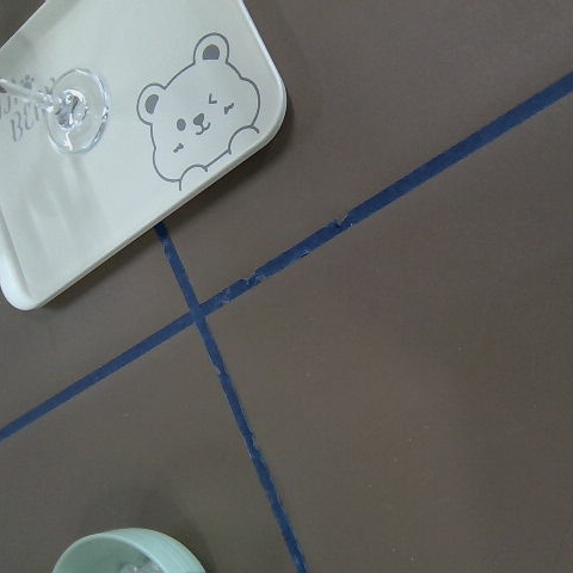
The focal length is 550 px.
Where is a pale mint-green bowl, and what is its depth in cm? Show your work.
Position in the image: (106, 552)
Edges: (66, 550), (188, 550)
Size in pixels = 188 - 66 = 122 px
Actual size ≈ 8.5 cm
Distance = focal length × actual size / size in pixels = 550 × 8.5 / 122 = 38.3 cm
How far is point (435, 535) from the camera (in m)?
0.337
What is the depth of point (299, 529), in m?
0.374
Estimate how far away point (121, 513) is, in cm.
43.9
